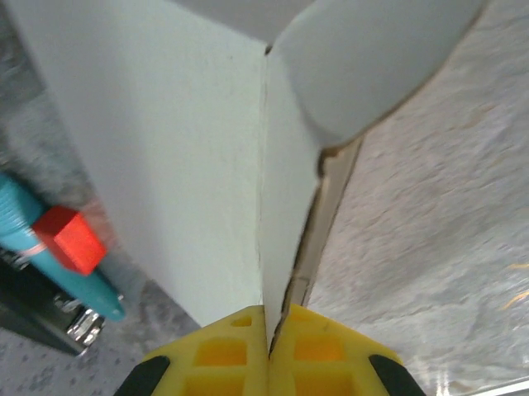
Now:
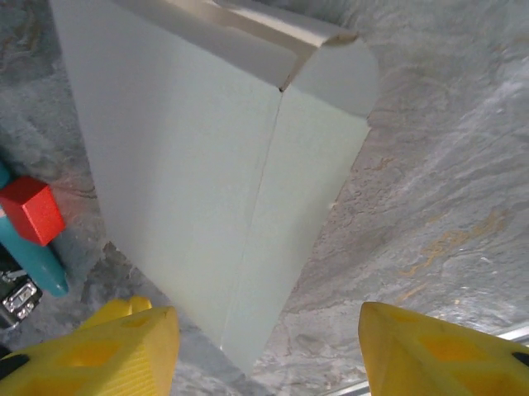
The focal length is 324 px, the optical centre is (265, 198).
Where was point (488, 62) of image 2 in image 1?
out of view
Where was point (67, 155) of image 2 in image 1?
[87, 176]
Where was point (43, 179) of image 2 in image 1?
[74, 206]
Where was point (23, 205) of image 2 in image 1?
[58, 236]
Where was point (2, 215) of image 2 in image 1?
[42, 249]
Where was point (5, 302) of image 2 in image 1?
[69, 331]
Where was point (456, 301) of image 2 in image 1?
out of view
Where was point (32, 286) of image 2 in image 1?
[92, 313]
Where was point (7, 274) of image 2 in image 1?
[66, 304]
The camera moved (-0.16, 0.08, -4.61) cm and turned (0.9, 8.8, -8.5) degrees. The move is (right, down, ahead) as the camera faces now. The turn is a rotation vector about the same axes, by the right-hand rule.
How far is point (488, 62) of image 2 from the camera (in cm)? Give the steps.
In image 1: out of view, so can't triangulate
Estimated depth: about 13.0 cm
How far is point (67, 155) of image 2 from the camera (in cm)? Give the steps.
In image 1: (87, 176)
Lens distortion: small
With the camera's turn undone = (87, 176) rotated by (-0.9, -8.8, 8.5) degrees = (22, 146)
Disparity in x = 22 - 67 = -45 px
Pixels from centre = 22 - 265 = -243 px
Depth = (focal length * move right - pixels from centre * move ahead) / disparity = (324 * (-0.16) - (-243) * (-4.61)) / (-45) = (-51.84 - 1120.23) / (-45) = -1172.07 / (-45) = 26.0 cm
